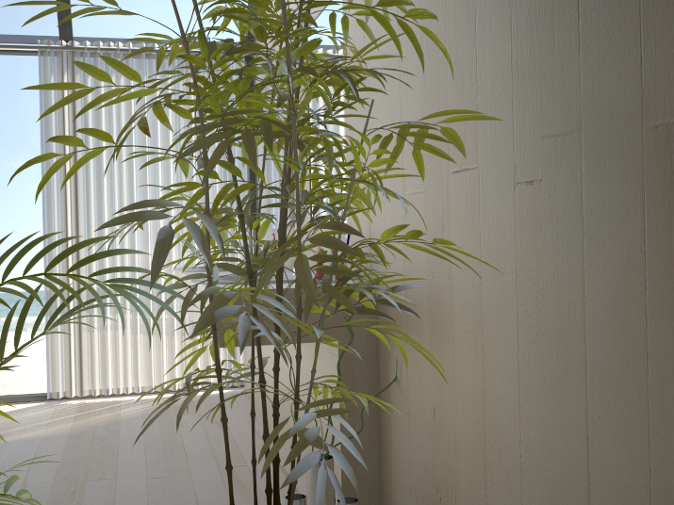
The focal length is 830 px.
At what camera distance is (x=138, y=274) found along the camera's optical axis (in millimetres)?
4977

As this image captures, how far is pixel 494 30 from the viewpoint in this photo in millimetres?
1782

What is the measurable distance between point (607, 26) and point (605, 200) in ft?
0.93

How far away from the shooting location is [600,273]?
1405 millimetres

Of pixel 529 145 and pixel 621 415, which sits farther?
pixel 529 145

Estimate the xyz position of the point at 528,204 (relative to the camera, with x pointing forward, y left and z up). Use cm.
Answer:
(165, -38, 9)

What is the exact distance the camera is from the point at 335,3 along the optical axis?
1.39m

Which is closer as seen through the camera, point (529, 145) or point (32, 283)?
point (529, 145)

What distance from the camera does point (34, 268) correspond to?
14.6 metres

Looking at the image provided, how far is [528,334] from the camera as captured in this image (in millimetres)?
1672

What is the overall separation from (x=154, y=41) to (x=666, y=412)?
1.14m

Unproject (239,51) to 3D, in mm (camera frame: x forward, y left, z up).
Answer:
(1252, 146, 303)

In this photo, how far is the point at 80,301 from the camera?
130cm

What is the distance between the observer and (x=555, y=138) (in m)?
1.54

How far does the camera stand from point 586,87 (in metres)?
1.43

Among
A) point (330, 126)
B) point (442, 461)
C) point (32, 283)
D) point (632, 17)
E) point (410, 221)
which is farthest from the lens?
point (32, 283)

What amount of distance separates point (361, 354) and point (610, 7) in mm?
1571

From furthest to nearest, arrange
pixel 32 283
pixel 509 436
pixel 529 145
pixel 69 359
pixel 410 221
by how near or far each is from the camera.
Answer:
pixel 32 283
pixel 69 359
pixel 410 221
pixel 509 436
pixel 529 145

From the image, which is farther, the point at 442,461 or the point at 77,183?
the point at 77,183

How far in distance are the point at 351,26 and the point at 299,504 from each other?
1612 millimetres

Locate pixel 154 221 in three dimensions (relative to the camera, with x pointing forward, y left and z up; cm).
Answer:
(497, 109, 18)

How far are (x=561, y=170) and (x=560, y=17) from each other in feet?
0.91

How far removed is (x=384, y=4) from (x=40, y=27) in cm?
1479
